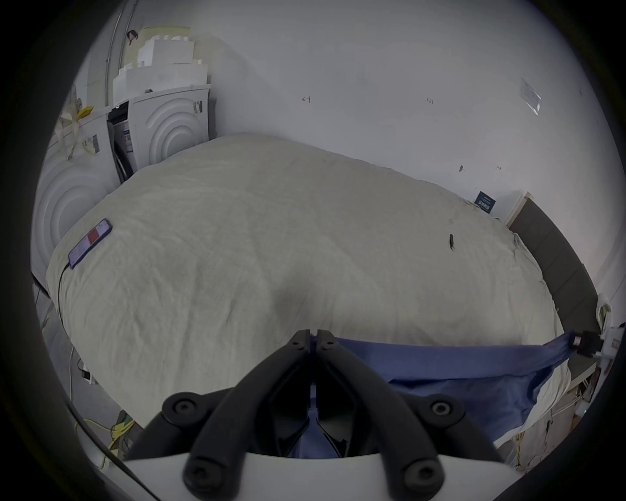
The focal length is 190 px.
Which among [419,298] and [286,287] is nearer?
[286,287]

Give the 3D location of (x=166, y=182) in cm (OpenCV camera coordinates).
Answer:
(-45.7, -21.4, 42.9)

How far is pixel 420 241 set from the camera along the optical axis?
1.456 feet

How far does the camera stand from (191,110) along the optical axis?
667 millimetres

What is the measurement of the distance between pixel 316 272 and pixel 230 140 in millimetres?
864

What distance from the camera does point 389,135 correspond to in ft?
2.726

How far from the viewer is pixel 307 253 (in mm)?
341

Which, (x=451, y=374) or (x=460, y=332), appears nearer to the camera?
(x=451, y=374)

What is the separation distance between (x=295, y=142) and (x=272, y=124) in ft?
0.708

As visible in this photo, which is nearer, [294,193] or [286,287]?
[286,287]

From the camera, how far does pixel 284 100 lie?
0.815 metres

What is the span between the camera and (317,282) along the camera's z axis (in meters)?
0.303

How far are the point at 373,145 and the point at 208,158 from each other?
83.6 cm

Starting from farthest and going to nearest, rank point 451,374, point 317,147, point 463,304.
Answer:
point 317,147 > point 463,304 > point 451,374

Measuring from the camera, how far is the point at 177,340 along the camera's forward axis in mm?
190

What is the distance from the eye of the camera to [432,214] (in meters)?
0.587

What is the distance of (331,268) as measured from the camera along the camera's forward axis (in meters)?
0.328

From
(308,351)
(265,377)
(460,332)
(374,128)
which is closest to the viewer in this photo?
(265,377)

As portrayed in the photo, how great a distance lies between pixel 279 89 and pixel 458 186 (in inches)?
47.99

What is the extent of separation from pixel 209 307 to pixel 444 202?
3.184ft

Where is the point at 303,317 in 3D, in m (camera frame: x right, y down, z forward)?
(-0.015, 0.097, 0.257)

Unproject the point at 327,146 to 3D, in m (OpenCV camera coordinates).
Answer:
(0.083, -0.604, 0.962)

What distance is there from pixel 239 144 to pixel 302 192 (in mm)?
520
